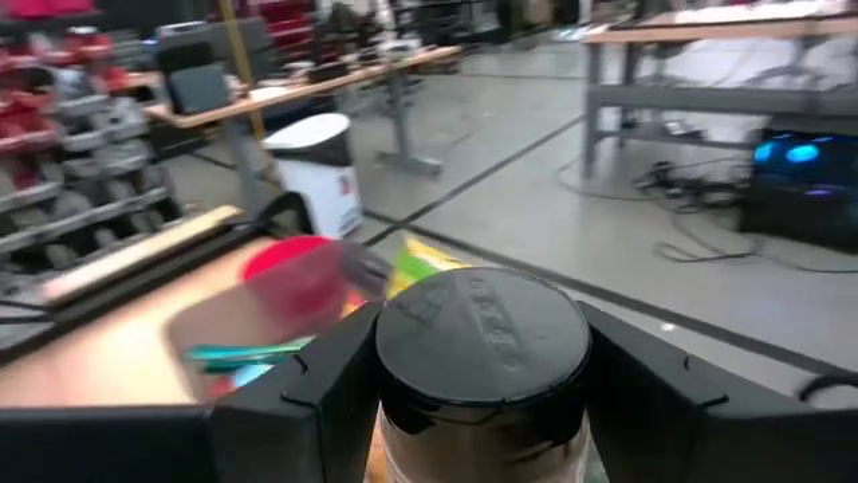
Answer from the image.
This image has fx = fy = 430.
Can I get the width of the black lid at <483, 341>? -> 4.2 centimeters
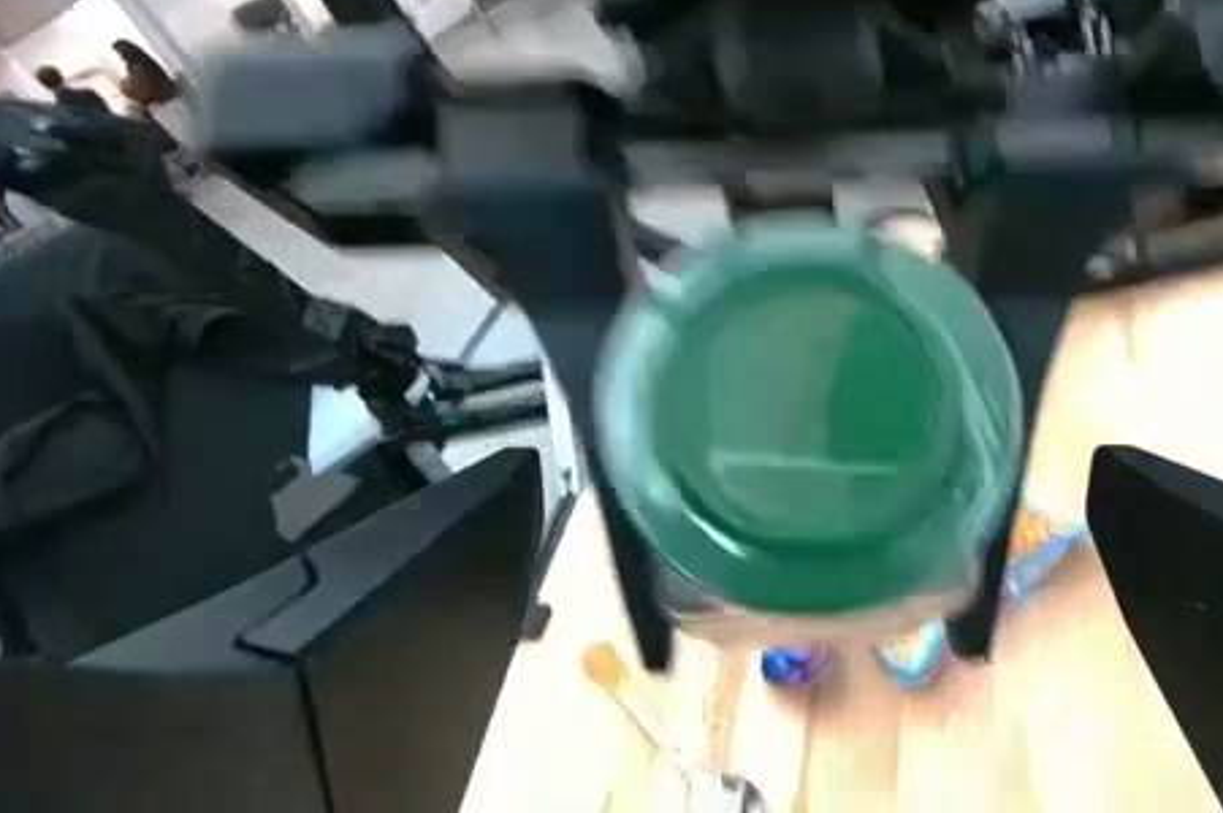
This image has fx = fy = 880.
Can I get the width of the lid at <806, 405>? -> 4.5 centimeters
